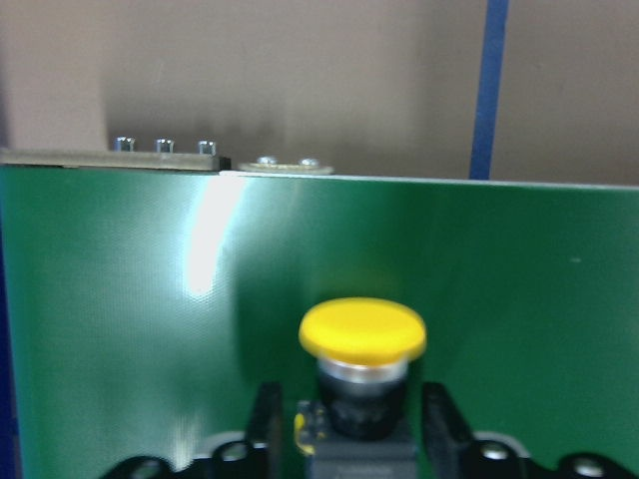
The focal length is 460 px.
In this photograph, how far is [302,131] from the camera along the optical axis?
22.3 centimetres

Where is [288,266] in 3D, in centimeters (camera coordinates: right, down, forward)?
(-1.2, 0.9, 16.4)

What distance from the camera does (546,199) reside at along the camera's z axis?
160 mm

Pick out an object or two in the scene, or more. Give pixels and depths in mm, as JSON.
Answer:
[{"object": "yellow mushroom cap", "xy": [363, 332], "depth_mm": 145}]

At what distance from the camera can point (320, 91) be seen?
220 mm

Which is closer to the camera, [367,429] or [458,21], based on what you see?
[367,429]

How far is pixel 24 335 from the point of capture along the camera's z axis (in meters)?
0.167

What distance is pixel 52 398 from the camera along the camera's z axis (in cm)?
17.1

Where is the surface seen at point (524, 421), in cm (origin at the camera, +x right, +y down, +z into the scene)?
(7.6, 6.7, 17.3)

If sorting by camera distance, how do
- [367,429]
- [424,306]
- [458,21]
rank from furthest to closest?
[458,21], [424,306], [367,429]

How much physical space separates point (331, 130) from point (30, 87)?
5.69 inches

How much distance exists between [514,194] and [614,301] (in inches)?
2.15

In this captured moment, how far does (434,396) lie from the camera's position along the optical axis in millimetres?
144

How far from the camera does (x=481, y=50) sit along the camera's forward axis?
218 mm

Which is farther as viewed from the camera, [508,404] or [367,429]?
[508,404]

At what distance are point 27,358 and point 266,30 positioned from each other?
170mm

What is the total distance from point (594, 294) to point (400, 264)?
0.070 metres

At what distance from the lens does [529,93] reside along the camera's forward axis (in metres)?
0.221
